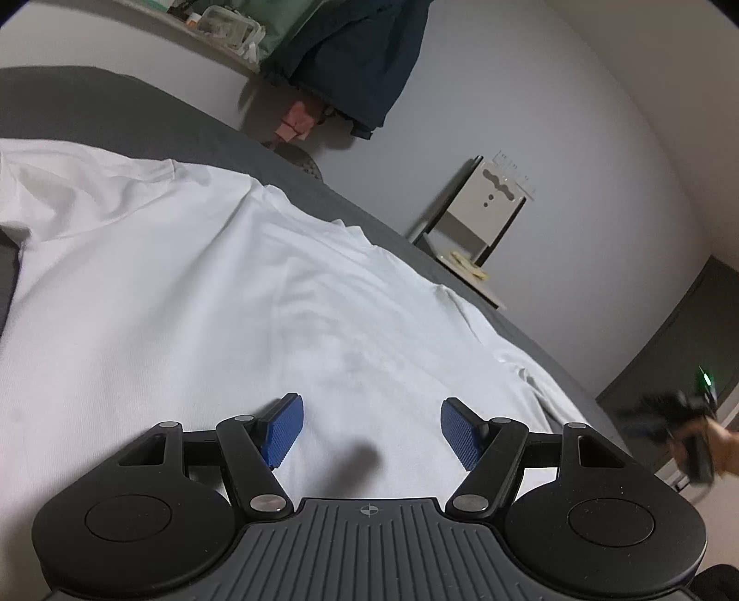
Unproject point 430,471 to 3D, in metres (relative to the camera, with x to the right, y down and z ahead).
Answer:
(0.036, 0.080, 0.178)

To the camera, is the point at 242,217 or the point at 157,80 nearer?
the point at 242,217

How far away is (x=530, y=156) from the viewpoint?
5.246 feet

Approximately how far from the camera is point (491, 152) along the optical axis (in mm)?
1606

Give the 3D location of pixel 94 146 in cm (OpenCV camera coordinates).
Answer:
(-22.6, -15.1, 19.4)

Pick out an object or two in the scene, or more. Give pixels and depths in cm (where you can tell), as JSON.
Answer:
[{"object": "white garment", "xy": [184, 301], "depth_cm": 15.3}, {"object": "pale chair", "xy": [485, 222], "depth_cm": 172.6}, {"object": "cluttered shelf", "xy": [217, 28]}, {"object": "bed", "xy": [93, 106]}, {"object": "dark blue garment", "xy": [356, 60], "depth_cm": 106.6}]

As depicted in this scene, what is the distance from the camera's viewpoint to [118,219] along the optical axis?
0.16 metres

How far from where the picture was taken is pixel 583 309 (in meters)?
2.04

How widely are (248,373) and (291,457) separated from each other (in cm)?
4.4

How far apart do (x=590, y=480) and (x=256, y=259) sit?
228 mm

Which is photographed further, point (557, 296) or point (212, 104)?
point (557, 296)

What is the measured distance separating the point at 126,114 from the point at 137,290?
344 millimetres

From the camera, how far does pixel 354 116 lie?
1260 millimetres

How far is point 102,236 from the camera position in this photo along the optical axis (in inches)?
5.49

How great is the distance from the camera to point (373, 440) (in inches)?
6.75

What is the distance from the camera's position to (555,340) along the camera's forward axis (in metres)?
2.15

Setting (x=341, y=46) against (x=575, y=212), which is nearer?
(x=341, y=46)

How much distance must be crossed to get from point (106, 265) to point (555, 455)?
0.20m
